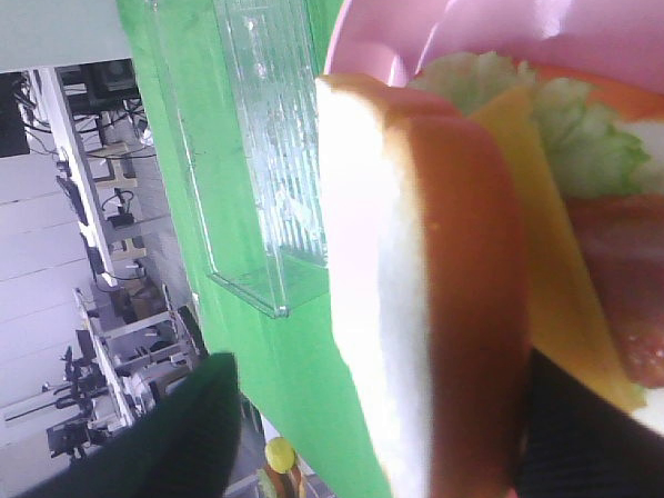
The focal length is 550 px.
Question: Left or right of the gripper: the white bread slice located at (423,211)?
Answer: right

